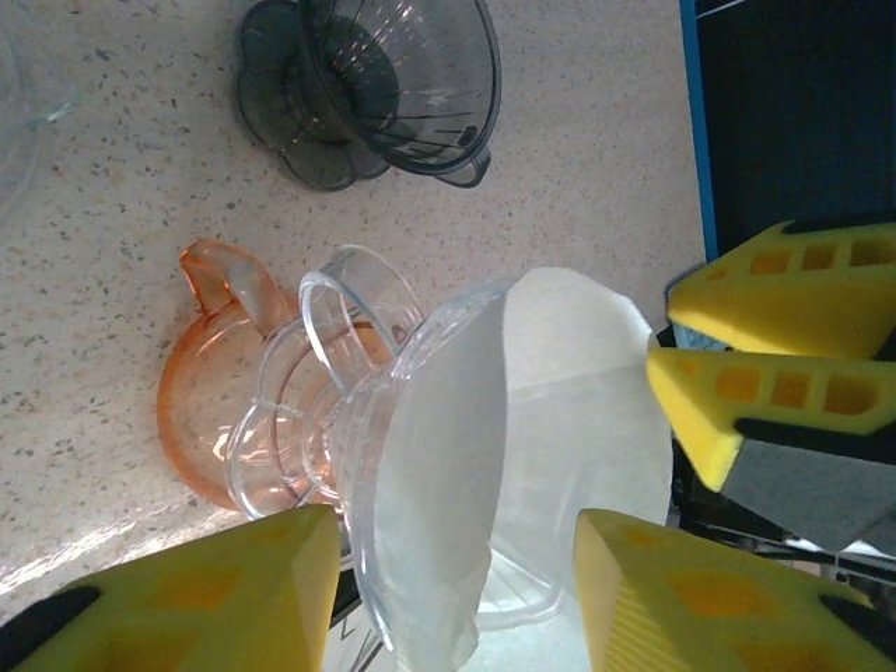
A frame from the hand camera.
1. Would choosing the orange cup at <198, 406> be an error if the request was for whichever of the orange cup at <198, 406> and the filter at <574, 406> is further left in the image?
No
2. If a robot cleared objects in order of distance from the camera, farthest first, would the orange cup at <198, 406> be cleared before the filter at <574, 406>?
Yes
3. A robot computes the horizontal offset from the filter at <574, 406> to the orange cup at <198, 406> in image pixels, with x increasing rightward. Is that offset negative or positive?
Negative
